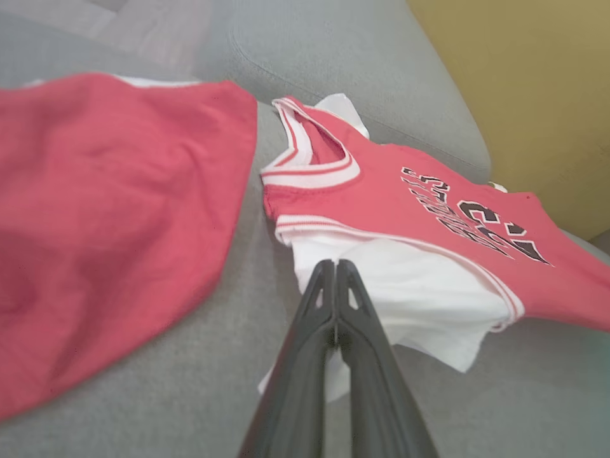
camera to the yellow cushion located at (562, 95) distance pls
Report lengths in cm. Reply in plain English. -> The depth of the yellow cushion located at (562, 95) is 54.1cm.
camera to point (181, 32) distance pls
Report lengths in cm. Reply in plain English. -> The depth of point (181, 32) is 99.6cm.
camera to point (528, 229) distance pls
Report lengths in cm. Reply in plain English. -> The depth of point (528, 229) is 32.6cm.
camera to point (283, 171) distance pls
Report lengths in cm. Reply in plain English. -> The depth of point (283, 171) is 22.8cm.
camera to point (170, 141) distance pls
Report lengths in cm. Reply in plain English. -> The depth of point (170, 141) is 17.7cm.
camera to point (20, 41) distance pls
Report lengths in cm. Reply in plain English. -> The depth of point (20, 41) is 24.8cm.
